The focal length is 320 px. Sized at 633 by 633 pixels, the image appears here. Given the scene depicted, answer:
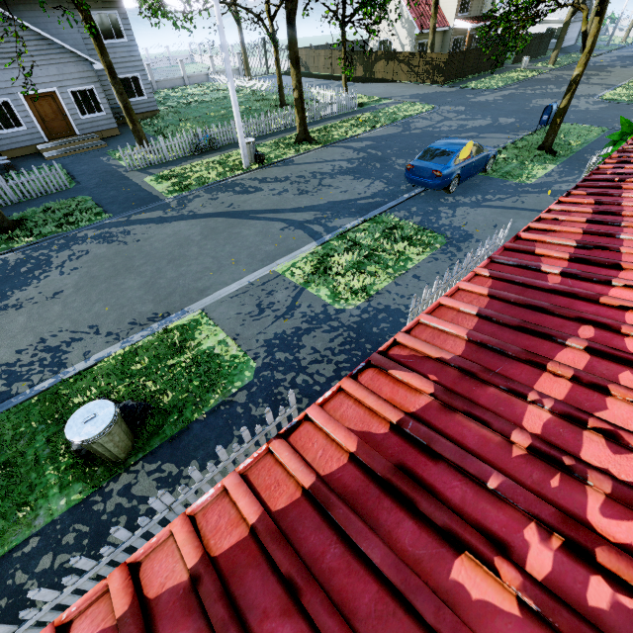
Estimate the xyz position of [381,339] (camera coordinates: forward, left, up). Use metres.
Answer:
(6.66, -1.36, -0.49)

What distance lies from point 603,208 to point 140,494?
656 cm

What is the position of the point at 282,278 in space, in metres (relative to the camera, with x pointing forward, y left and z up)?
(8.54, 0.92, 1.03)

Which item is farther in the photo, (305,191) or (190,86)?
(190,86)

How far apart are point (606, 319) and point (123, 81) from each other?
28.4 meters

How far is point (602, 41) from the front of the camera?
160ft

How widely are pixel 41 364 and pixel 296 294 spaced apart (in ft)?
18.8

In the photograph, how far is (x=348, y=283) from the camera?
8031 millimetres

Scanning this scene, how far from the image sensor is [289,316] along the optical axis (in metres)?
7.36

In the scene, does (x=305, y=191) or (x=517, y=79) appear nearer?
(x=305, y=191)

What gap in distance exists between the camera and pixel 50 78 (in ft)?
54.1

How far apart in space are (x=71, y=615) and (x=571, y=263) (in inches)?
125

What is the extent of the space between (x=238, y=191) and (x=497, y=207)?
973cm

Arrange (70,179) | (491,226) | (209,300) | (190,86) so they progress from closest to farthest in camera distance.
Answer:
(209,300) < (491,226) < (70,179) < (190,86)

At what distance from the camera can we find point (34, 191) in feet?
44.7

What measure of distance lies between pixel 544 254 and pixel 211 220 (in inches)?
427

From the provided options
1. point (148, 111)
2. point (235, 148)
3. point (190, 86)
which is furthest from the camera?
point (190, 86)

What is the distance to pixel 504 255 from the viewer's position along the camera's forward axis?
8.13 feet

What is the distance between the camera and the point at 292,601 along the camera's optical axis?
1002 millimetres

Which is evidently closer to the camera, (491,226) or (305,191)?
(491,226)

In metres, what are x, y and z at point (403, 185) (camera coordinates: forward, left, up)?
(12.72, -3.48, 5.27)

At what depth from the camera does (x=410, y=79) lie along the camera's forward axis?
98.6ft

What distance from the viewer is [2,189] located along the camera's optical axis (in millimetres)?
13758
